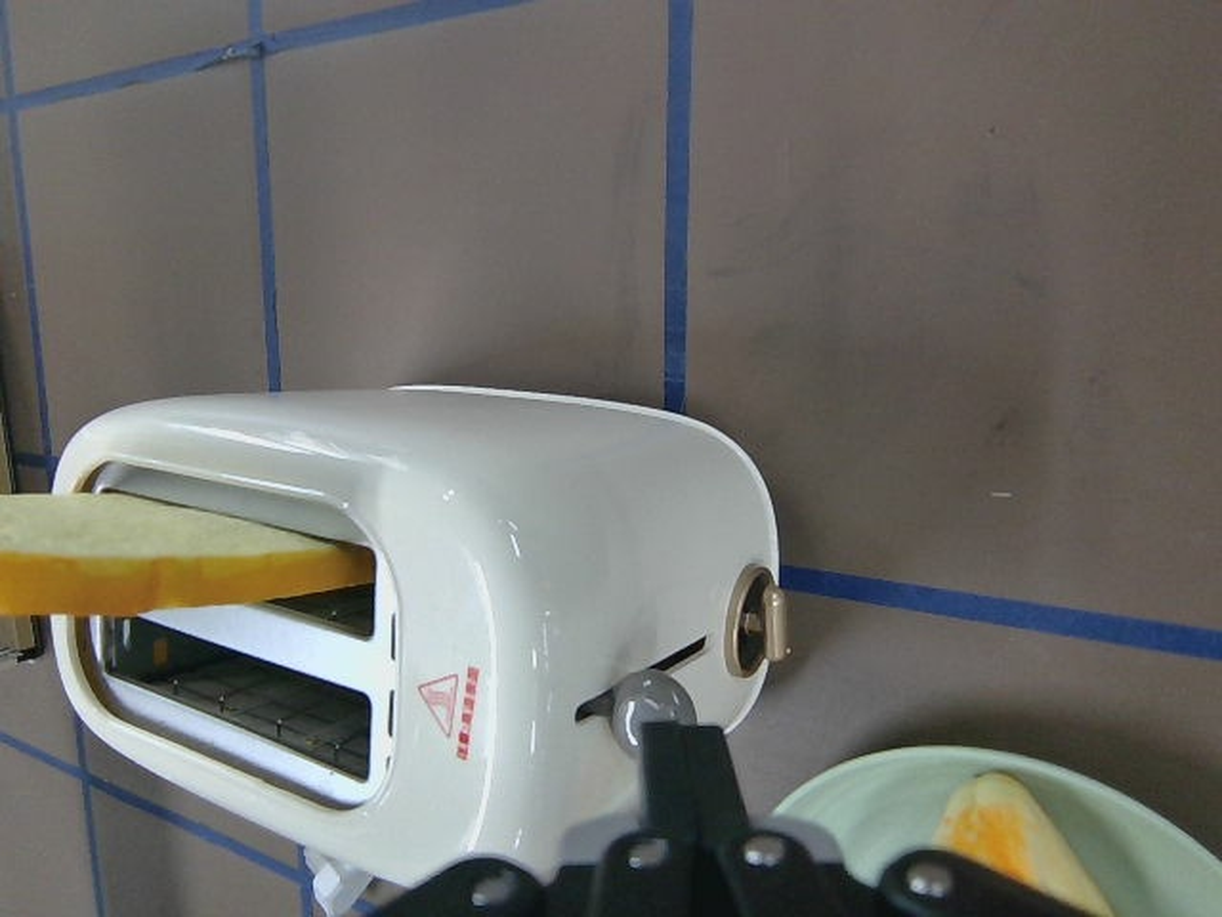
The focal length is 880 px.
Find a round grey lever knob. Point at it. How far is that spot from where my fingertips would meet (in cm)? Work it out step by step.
Where the fingertips would meet: pixel (681, 785), depth ~ 16.0 cm
Round grey lever knob: pixel (646, 696), depth ~ 22.2 cm
Forward = object depth - fingertip depth = 22.2 - 16.0 = 6.2 cm
Right of the fingertips ~ -0.5 cm
Down from the fingertips ~ 0.1 cm
Total distance = sqrt(forward**2 + right**2 + down**2) = sqrt(6.2**2 + (-0.5)**2 + 0.1**2) = 6.2 cm
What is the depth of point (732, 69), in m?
0.336
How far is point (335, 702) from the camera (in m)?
0.297
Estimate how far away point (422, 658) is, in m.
0.230
